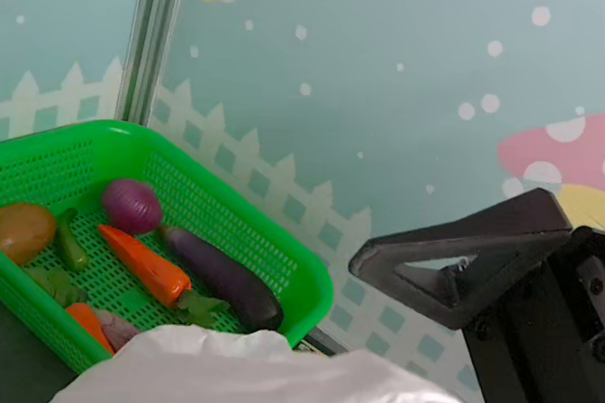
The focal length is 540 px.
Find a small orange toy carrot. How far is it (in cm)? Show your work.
Pixel: (168, 283)
Edge pixels: (98, 228), (214, 320)
Size in the image = √((214 − 98)² + (320 − 228)²) = 148 px
Actual size ≈ 18.0 cm
Distance from the camera = focal length × actual size ÷ size in the image = 540 × 18.0 ÷ 148 = 65.7 cm
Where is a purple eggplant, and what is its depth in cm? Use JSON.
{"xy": [227, 276], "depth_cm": 64.1}
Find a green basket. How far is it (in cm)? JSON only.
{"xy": [54, 168], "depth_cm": 63.7}
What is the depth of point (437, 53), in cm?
58.7
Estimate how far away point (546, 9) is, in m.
0.532
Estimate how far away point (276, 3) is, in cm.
65.1
